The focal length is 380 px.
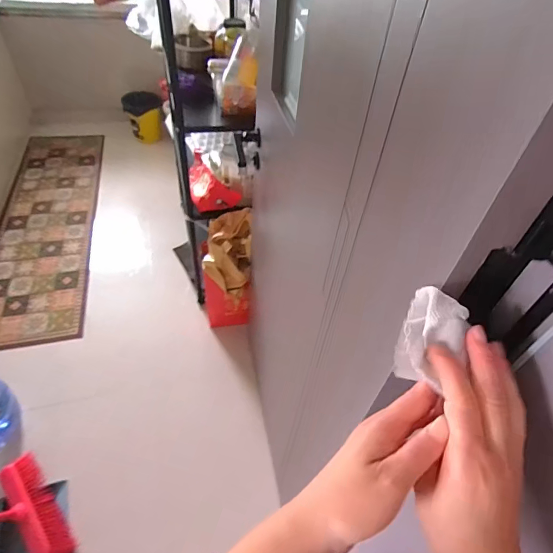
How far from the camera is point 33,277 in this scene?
6.437 feet

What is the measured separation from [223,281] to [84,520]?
98.0cm

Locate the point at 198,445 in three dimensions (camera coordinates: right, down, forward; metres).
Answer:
(-0.352, 0.769, 1.724)

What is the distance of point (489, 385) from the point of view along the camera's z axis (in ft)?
0.832

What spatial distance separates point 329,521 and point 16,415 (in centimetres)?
160.3

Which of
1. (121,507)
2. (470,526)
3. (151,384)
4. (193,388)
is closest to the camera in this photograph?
(470,526)

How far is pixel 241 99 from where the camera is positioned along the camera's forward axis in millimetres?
1156

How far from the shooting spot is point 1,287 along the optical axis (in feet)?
6.254

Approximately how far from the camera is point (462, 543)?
0.243 m

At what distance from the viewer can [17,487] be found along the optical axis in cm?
123.8

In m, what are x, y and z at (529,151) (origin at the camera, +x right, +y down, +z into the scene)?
(0.144, -0.071, 0.212)

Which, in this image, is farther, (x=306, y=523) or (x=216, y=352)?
(x=216, y=352)

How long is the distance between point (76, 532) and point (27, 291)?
45.34 inches

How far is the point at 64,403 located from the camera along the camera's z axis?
1484 mm

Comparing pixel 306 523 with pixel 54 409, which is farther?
pixel 54 409

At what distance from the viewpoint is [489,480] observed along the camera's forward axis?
234mm

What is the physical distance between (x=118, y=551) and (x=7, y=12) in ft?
8.935

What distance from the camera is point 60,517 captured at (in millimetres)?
1269

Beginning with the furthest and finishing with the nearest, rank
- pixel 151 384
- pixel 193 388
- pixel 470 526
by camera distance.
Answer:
pixel 193 388, pixel 151 384, pixel 470 526

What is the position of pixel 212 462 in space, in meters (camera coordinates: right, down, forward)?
(-0.288, 0.846, 1.722)

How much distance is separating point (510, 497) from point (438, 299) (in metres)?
0.137

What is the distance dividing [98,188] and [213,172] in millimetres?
1330

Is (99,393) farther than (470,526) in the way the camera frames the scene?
Yes
